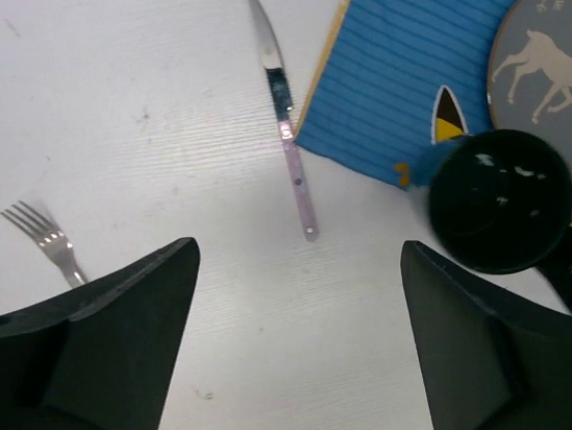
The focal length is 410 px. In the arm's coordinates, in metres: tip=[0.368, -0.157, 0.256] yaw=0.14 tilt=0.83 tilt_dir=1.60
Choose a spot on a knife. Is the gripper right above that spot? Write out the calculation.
Knife: pixel (269, 48)
Spot straight below the gripper: (280, 202)
Error right in the image: about -0.011 m
Error up in the image: about 0.140 m
Image right, in the arm's axes = (cos(yaw), sin(yaw)) = (cos(0.14), sin(0.14)) = (0.990, 0.140)
Image up, in the arm's axes = (-sin(yaw), cos(yaw)) = (-0.140, 0.990)
Move = error right * image right + error up * image up = -0.011 * (0.990, 0.140) + 0.140 * (-0.140, 0.990) = (-0.030, 0.137) m
New position = tip + move = (0.368, -0.157) + (-0.030, 0.137) = (0.338, -0.020) m
Length of the move = sqrt((-0.030)^2 + 0.137^2) = 0.140 m
Lined up (within 0.02 m)? 0.140 >= 0.02, so no
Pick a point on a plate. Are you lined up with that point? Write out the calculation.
Plate: pixel (570, 66)
Spot straight below the gripper: (280, 202)
Error right in the image: about 0.274 m
Error up in the image: about 0.130 m
Image right, in the arm's axes = (cos(yaw), sin(yaw)) = (cos(0.14), sin(0.14)) = (0.990, 0.140)
Image up, in the arm's axes = (-sin(yaw), cos(yaw)) = (-0.140, 0.990)
Move = error right * image right + error up * image up = 0.274 * (0.990, 0.140) + 0.130 * (-0.140, 0.990) = (0.253, 0.167) m
New position = tip + move = (0.368, -0.157) + (0.253, 0.167) = (0.621, 0.010) m
Length of the move = sqrt(0.253^2 + 0.167^2) = 0.303 m
Lined up (within 0.02 m)? 0.303 >= 0.02, so no
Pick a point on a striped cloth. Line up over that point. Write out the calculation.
Striped cloth: pixel (428, 5)
Spot straight below the gripper: (280, 202)
Error right in the image: about 0.135 m
Error up in the image: about 0.181 m
Image right, in the arm's axes = (cos(yaw), sin(yaw)) = (cos(0.14), sin(0.14)) = (0.990, 0.140)
Image up, in the arm's axes = (-sin(yaw), cos(yaw)) = (-0.140, 0.990)
Move = error right * image right + error up * image up = 0.135 * (0.990, 0.140) + 0.181 * (-0.140, 0.990) = (0.108, 0.198) m
New position = tip + move = (0.368, -0.157) + (0.108, 0.198) = (0.476, 0.041) m
Length of the move = sqrt(0.108^2 + 0.198^2) = 0.226 m
Lined up before the move (within 0.02 m)? 0.226 >= 0.02, so no
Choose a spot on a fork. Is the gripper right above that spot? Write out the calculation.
Fork: pixel (42, 230)
Spot straight below the gripper: (280, 202)
Error right in the image: about -0.217 m
Error up in the image: about -0.024 m
Image right, in the arm's axes = (cos(yaw), sin(yaw)) = (cos(0.14), sin(0.14)) = (0.990, 0.140)
Image up, in the arm's axes = (-sin(yaw), cos(yaw)) = (-0.140, 0.990)
Move = error right * image right + error up * image up = -0.217 * (0.990, 0.140) + (-0.024) * (-0.140, 0.990) = (-0.211, -0.054) m
New position = tip + move = (0.368, -0.157) + (-0.211, -0.054) = (0.157, -0.211) m
Length of the move = sqrt((-0.211)^2 + (-0.054)^2) = 0.218 m
Lined up (within 0.02 m)? 0.218 >= 0.02, so no
